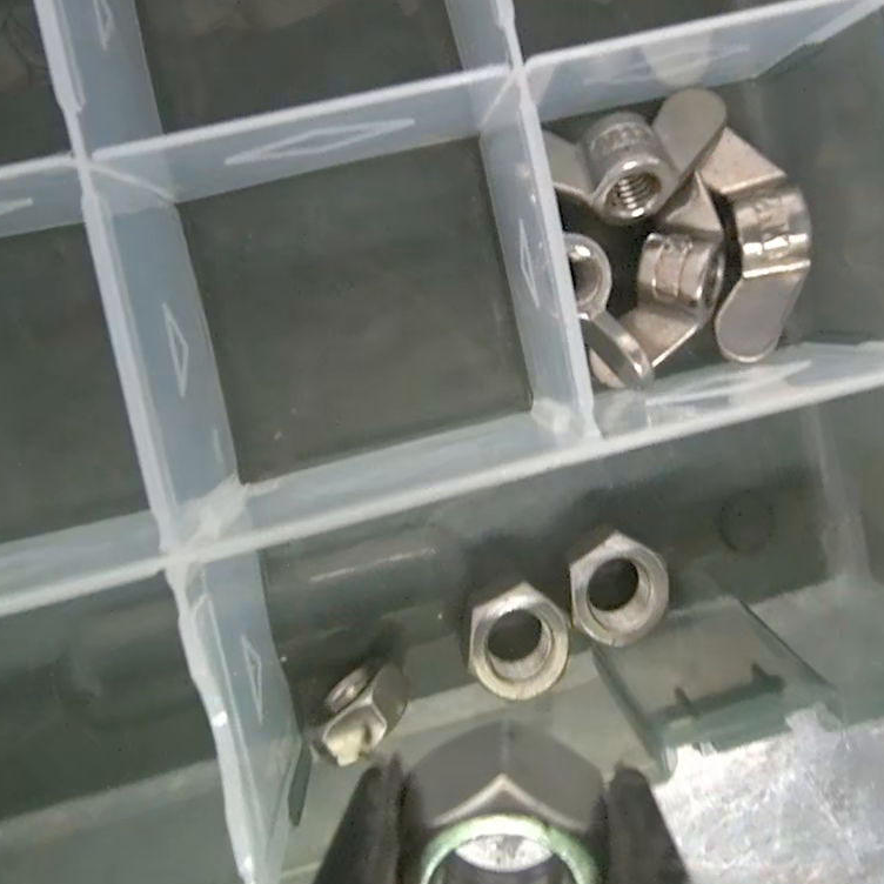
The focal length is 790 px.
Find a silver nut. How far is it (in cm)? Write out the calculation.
Location: (622, 593)
Endpoints: (616, 530), (623, 645)
Span in pixels = √((623 - 616)² + (645 - 530)²) = 115 px
Real span ≈ 2.5 cm
Depth = focal length · real span / span in pixels = 790 · 2.5 / 115 = 17.2 cm
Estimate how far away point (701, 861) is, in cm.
20.6
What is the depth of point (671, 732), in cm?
15.6
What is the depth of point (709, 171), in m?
0.19
